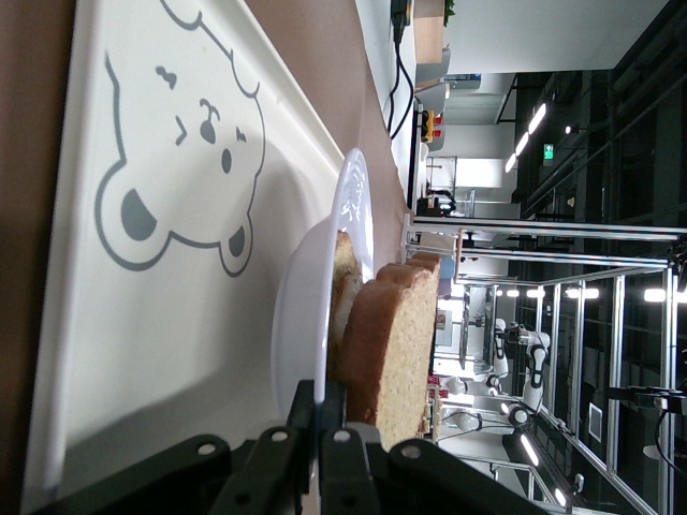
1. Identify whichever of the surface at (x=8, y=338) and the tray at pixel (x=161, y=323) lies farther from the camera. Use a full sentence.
Between the surface at (x=8, y=338) and the tray at pixel (x=161, y=323), the greater distance from the camera belongs to the tray at pixel (x=161, y=323).
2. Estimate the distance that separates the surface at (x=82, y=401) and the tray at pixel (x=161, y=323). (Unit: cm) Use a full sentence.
In the real scene, the surface at (x=82, y=401) and the tray at pixel (x=161, y=323) are separated by 3.8 centimetres, point to point.
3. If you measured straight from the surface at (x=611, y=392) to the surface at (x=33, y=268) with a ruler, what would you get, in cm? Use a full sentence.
The surface at (x=611, y=392) and the surface at (x=33, y=268) are 92.1 centimetres apart.
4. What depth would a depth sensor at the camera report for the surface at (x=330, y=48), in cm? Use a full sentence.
The distance between the lens and the surface at (x=330, y=48) is 34.8 centimetres.
